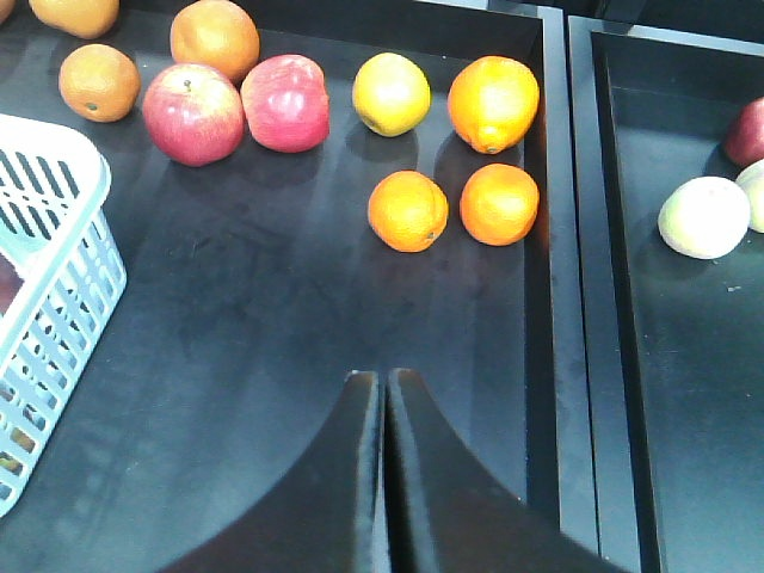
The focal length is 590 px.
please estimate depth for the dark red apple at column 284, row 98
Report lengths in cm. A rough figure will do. ~56 centimeters.
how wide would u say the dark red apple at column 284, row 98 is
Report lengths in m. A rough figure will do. ~0.08 meters.
